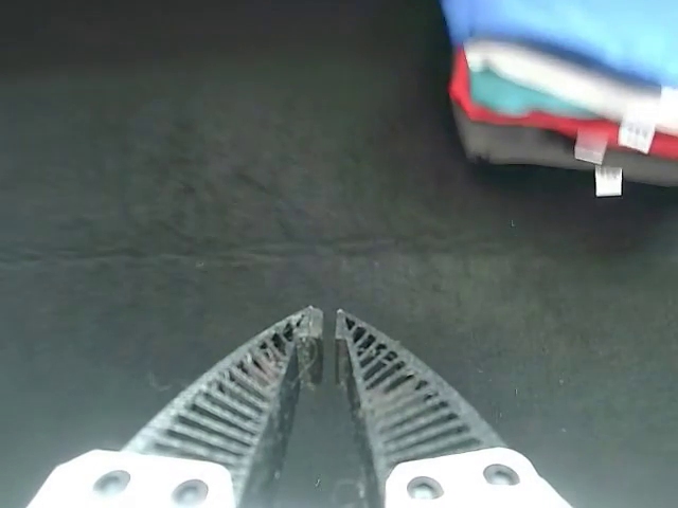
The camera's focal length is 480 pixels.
How much distance separates the camera from point (316, 430)?

27.5 centimetres

the camera and point (444, 88) more than 70 centimetres apart? (Y/N)

N

Tell me the distance from the viewpoint to point (220, 95).

33.5 centimetres

Determine whether point (225, 24) is located at a distance greater than 20 centimetres from the camera. (Y/N)

Y

What's the depth to point (637, 447)?

25.2 centimetres

Is point (634, 85) at less than 50 centimetres from the camera? (Y/N)

Y

